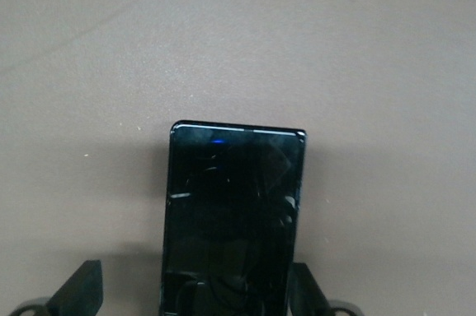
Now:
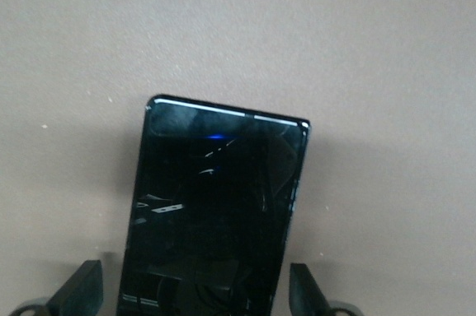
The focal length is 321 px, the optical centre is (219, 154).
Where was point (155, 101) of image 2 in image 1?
[177, 126]
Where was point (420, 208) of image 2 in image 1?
[406, 194]
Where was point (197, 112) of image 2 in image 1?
[212, 132]
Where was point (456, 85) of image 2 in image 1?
[424, 89]
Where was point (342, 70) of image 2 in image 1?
[328, 85]
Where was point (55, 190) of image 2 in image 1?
[98, 207]
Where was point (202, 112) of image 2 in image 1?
[216, 131]
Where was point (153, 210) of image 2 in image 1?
[183, 216]
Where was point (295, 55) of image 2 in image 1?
[288, 77]
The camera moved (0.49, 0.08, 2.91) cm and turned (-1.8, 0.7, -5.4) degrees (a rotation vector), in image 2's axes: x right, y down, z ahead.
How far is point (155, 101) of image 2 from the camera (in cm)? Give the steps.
Same point in image 1: (177, 126)
Lens distortion: small
With the camera's turn undone = (177, 126) rotated by (1.8, -0.7, 5.4) degrees = (176, 112)
Disparity in x = 176 - 155 = 21 px
Pixels from centre = 176 - 219 = -43 px
Depth = (focal length * move right - pixels from centre * move ahead) / disparity = (321 * 0.49 - (-43) * 2.91) / 21 = (157.29 - (-125.13)) / 21 = 282.42 / 21 = 13.4 cm
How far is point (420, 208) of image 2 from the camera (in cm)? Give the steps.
Same point in image 1: (406, 194)
Lens distortion: small
With the camera's turn undone = (406, 194) rotated by (1.8, -0.7, 5.4) degrees = (396, 201)
Disparity in x = 396 - 420 = -24 px
Pixels from centre = 396 - 219 = 177 px
Depth = (focal length * move right - pixels from centre * move ahead) / disparity = (321 * 0.49 - 177 * 2.91) / (-24) = (157.29 - 515.07) / (-24) = -357.78 / (-24) = 14.9 cm
